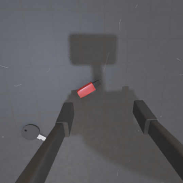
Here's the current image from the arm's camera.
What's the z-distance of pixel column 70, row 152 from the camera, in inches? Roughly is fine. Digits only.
9
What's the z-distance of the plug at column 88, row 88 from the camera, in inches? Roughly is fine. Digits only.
8
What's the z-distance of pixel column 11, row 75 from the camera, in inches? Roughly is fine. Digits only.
7
